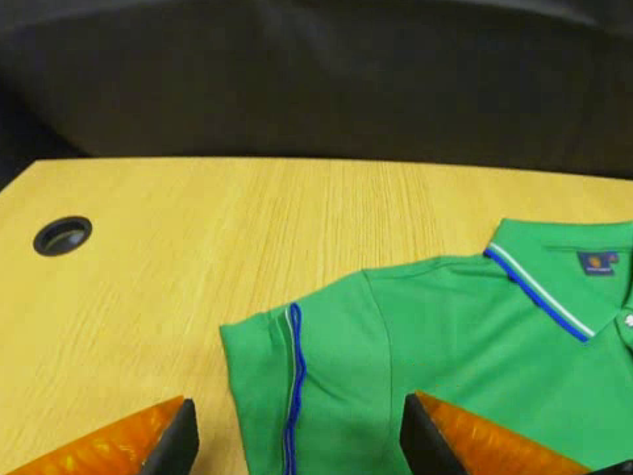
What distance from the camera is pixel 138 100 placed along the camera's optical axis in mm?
382

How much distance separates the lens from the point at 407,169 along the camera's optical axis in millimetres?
392

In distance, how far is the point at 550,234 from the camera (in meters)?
0.290

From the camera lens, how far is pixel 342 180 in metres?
0.376

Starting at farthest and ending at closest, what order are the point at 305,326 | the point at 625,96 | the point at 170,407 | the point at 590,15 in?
1. the point at 625,96
2. the point at 590,15
3. the point at 305,326
4. the point at 170,407

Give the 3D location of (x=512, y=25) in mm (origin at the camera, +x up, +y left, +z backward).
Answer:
(212, -174, -299)

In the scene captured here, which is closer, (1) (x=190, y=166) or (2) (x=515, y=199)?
(2) (x=515, y=199)

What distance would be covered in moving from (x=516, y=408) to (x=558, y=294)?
98mm

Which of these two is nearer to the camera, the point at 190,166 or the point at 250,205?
the point at 250,205

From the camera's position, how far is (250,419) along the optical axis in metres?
0.181

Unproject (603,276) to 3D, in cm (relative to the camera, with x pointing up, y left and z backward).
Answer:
(-3.2, -20.8, -25.3)

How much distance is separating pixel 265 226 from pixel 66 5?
0.327 meters

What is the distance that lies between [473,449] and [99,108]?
0.457 meters

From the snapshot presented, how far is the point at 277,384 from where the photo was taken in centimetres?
19.7

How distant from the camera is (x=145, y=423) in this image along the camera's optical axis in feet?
0.397

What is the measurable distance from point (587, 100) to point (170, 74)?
41.1cm

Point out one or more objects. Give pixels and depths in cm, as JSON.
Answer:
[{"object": "wooden table", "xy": [86, 334], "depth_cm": 22.5}, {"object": "green polo shirt", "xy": [481, 374], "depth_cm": 19.7}]

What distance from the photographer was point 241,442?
0.174m
